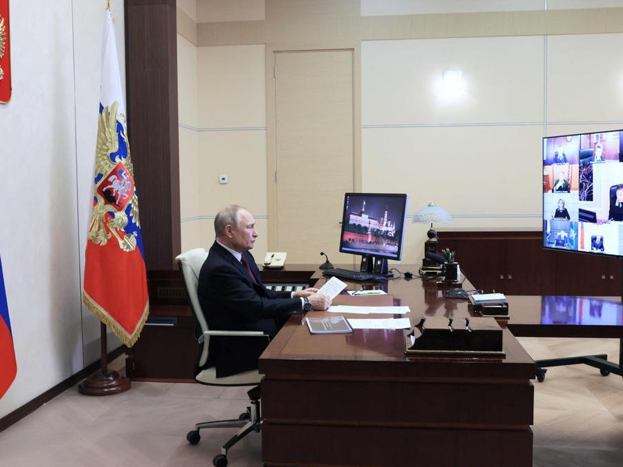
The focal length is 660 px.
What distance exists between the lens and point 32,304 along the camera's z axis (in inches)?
152

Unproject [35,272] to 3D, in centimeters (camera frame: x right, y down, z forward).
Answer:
(-163, 23, 391)

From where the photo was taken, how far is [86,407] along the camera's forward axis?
396 cm

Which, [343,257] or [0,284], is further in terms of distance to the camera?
[343,257]

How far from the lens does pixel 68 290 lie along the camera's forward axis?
434cm

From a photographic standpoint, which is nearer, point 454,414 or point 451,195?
point 454,414

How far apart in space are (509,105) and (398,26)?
1310 millimetres

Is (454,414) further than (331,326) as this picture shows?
No

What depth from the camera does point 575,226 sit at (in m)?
3.75

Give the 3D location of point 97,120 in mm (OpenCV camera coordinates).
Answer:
(-1540, -816, 4767)

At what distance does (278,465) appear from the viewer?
224 cm

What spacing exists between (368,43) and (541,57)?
1.65 metres

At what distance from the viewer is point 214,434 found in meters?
3.54

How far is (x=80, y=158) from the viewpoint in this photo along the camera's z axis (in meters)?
4.47

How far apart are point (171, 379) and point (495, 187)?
367 cm

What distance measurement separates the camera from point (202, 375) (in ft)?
10.2

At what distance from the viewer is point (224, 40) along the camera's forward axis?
6.60 metres

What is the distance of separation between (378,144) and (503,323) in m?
3.97

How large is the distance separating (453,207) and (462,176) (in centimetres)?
32

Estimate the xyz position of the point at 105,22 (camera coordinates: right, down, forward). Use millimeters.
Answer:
(-1357, -1391, 4369)

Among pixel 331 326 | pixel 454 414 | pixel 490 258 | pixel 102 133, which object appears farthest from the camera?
pixel 490 258

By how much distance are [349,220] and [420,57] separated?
2729 mm

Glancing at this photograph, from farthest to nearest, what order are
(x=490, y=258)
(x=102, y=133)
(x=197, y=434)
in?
(x=490, y=258)
(x=102, y=133)
(x=197, y=434)
